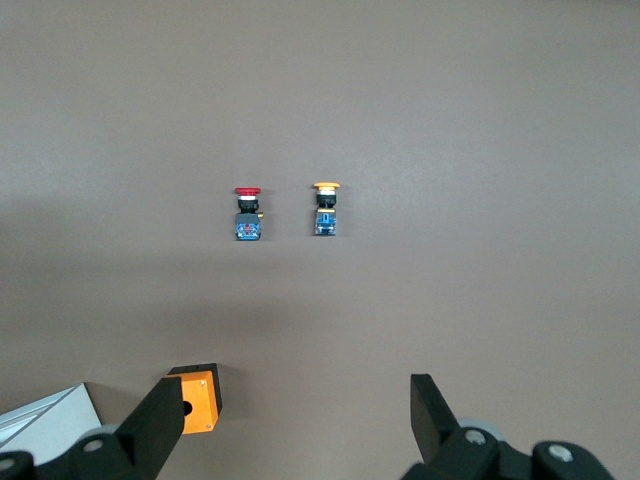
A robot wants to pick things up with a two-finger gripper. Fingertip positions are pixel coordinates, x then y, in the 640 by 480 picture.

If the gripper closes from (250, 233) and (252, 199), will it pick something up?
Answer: No

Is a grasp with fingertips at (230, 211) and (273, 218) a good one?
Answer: Yes

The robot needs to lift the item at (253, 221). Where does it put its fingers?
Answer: [[233, 213], [270, 214]]

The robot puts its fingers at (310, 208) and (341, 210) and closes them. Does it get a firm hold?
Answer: Yes

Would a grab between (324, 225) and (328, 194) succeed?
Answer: No

